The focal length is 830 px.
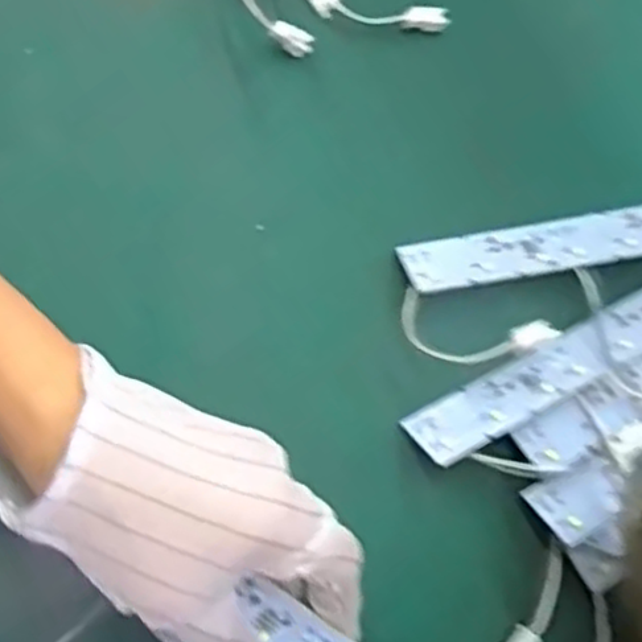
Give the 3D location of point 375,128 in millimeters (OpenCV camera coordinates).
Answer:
(23, -88, 387)

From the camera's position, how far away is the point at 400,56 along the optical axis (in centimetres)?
39.7

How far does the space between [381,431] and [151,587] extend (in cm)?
13.1

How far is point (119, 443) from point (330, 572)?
85 millimetres

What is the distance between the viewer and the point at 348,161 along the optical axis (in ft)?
1.243

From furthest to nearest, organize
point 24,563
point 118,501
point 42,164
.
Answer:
point 42,164 > point 24,563 > point 118,501

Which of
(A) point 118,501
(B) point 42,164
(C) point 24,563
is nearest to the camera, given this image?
(A) point 118,501

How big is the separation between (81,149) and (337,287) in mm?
125

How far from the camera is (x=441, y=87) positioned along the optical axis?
402 mm

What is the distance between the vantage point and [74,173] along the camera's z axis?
0.342m

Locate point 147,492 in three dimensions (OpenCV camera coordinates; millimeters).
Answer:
(-53, 52, 251)

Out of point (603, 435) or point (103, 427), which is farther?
point (603, 435)

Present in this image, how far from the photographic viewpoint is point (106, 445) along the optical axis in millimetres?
247

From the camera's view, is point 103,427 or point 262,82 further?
point 262,82

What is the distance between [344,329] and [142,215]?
0.098 metres

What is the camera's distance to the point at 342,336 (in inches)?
14.15

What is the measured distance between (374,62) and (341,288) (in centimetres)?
11.1

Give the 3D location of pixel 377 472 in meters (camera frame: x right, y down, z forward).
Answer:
(0.020, 0.060, 0.353)

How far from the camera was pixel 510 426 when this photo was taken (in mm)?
355

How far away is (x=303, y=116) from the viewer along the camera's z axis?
0.376 meters

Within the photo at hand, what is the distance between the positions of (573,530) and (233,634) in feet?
0.477

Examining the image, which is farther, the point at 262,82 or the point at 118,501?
the point at 262,82

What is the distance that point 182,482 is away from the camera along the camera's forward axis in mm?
258
